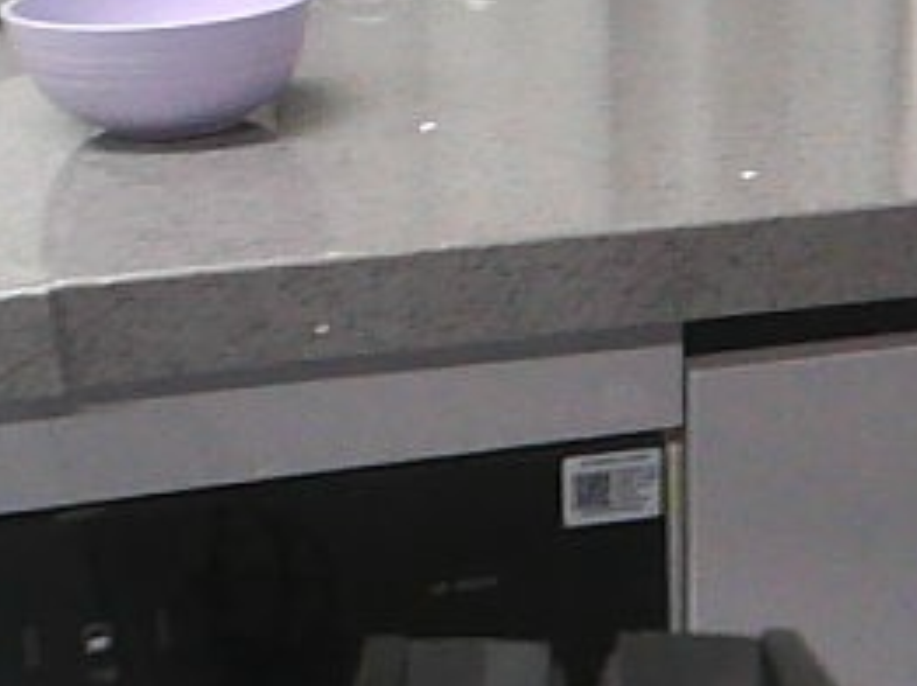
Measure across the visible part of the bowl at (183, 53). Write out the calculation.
Real size ≈ 11.5 cm
Opposite edges: (27, 68), (299, 43)
Size in the image = √((299 − 27)² + (68 − 43)²) = 273 px
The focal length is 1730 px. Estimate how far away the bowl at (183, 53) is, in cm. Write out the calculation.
Distance = focal length × real size / size in the image = 1730 × 11.5 / 273 = 72.9 cm
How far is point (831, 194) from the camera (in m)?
0.66
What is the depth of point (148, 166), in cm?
73.3
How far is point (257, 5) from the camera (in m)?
0.82
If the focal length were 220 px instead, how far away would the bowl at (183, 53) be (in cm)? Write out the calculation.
Distance = focal length × real size / size in the image = 220 × 11.5 / 273 = 9.3 cm
